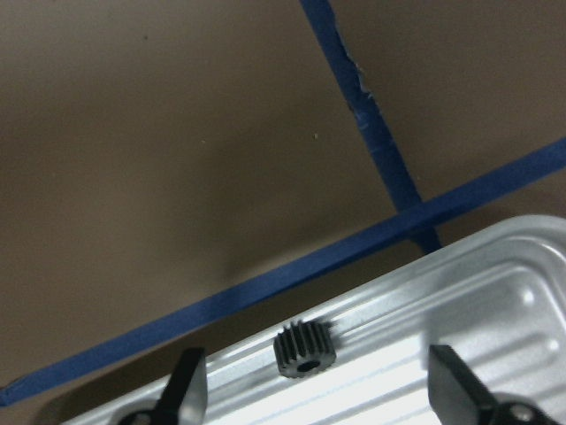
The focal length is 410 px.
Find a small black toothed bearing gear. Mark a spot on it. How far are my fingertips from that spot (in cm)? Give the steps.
Where the fingertips would meet: at (315, 360), depth: about 16.0 cm
Small black toothed bearing gear: at (303, 347), depth: about 15.2 cm
Ahead = object depth - fingertip depth = 15.2 - 16.0 = -0.8 cm
Right of the fingertips: about -0.5 cm
Down from the fingertips: about -0.8 cm
Total distance = sqrt(ahead^2 + right^2 + down^2) = sqrt((-0.8)^2 + (-0.5)^2 + (-0.8)^2) = 1.2 cm
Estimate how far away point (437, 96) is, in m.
0.156
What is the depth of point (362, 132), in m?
0.161
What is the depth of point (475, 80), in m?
0.153
